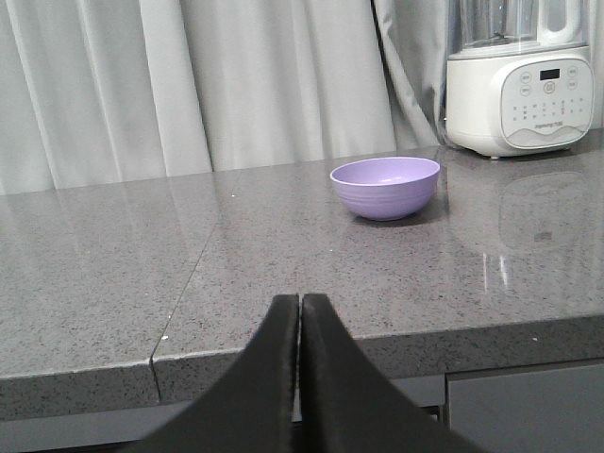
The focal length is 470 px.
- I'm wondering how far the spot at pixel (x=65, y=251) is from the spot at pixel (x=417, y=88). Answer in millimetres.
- 705 mm
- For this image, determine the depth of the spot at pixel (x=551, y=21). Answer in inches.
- 29.8 in
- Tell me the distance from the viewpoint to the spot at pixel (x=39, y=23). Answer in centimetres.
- 88.7 cm
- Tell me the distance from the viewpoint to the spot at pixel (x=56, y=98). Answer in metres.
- 0.932 m
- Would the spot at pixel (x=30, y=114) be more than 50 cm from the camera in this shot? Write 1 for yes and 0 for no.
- 1
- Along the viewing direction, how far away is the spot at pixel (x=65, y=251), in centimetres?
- 61.8 cm
